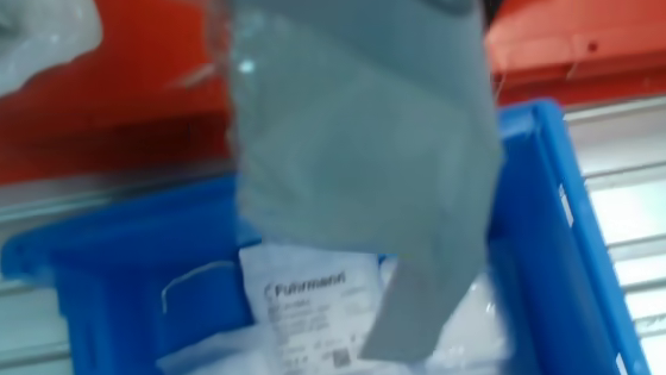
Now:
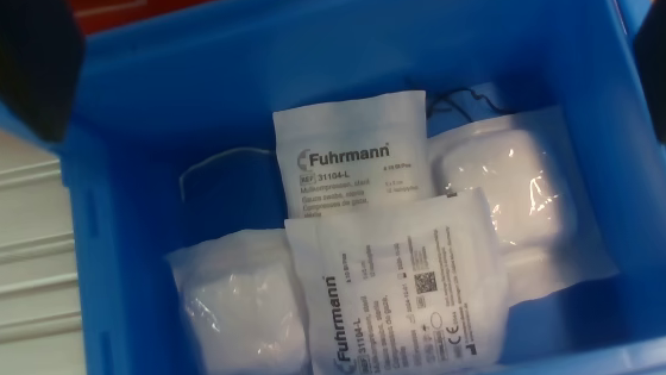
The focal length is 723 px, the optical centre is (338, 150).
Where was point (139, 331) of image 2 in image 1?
out of view
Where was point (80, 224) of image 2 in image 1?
[77, 358]
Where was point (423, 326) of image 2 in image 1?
out of view
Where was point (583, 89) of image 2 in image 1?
[530, 239]
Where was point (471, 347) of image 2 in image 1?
out of view
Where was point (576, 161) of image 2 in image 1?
[521, 288]
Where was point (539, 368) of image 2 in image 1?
out of view
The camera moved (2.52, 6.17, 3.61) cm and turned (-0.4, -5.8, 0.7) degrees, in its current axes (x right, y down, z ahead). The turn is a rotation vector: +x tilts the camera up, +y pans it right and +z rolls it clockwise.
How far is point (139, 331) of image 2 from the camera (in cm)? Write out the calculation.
In image 1: out of view, so can't triangulate
Depth by eye ≈ 30.0 cm
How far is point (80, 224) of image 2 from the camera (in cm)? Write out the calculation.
In image 1: (77, 358)
Lens distortion: small
Without the rotation = (77, 358) rotated by (0.4, 5.8, -0.7) degrees = (160, 349)
Shift in y = 349 - 224 = 125 px
Pixels from centre = 349 - 150 = 199 px
Depth = (focal length * move down - pixels from centre * move ahead) / shift = (723 * 6.17 - 199 * 3.61) / 125 = (4460.91 - 718.39) / 125 = 3742.52 / 125 = 29.9 cm
